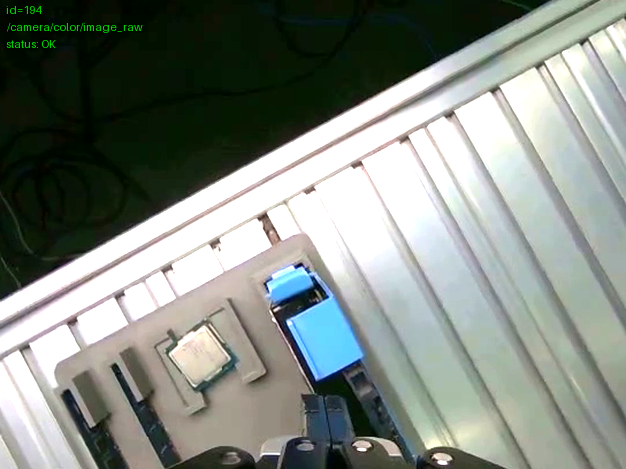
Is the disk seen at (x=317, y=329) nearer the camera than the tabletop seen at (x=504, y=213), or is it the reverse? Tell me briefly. That would be the disk.
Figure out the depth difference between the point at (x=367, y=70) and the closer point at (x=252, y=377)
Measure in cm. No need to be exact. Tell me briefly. The point at (x=367, y=70) is farther by 86 cm.
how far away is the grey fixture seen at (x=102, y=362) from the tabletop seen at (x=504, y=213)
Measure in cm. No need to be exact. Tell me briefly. That's roughly 31 cm.
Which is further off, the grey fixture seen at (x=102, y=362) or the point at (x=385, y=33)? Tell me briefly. It would be the point at (x=385, y=33).
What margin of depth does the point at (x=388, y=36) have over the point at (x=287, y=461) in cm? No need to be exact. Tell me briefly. Depth difference is 108 cm.
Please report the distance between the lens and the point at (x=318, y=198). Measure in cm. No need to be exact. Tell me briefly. That's 34 cm.
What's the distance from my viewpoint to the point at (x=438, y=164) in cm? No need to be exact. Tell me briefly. That's 34 cm.
